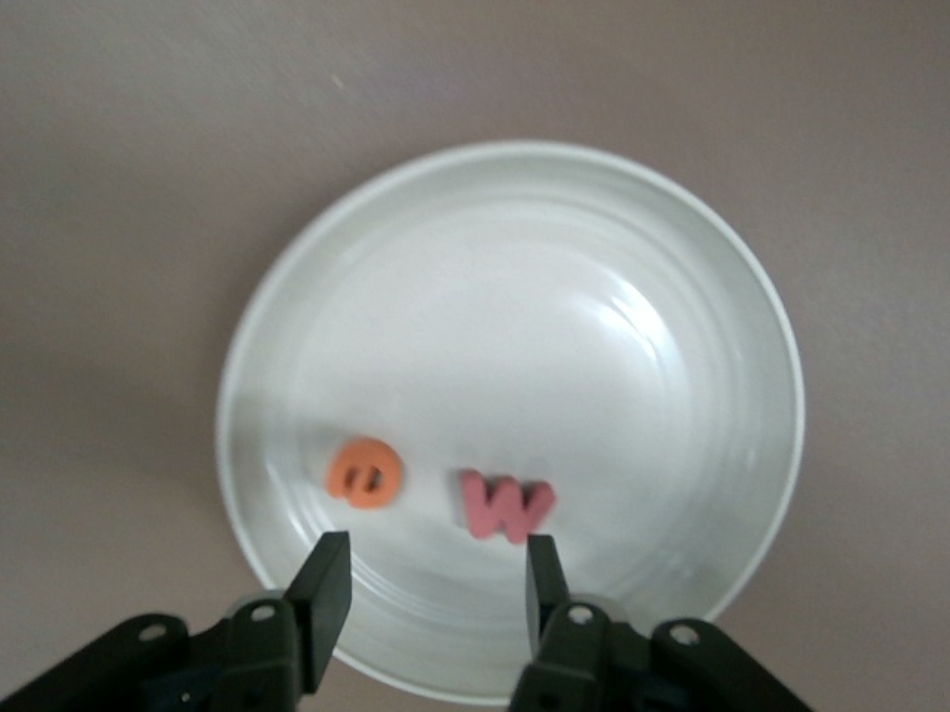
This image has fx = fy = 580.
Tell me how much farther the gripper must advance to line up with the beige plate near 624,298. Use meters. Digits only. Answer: 0.049
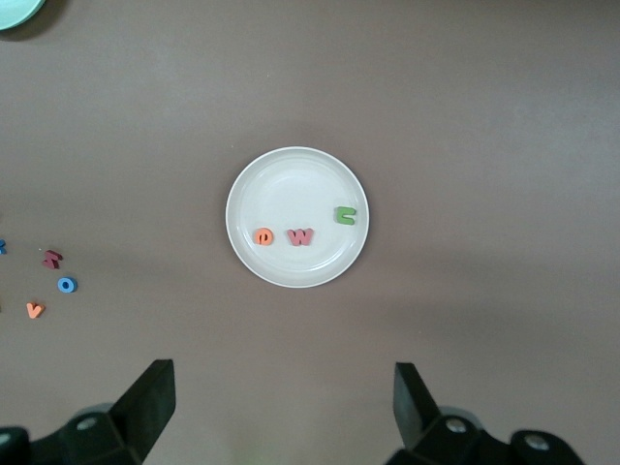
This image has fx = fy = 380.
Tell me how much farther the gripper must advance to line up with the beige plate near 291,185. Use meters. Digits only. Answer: 0.376
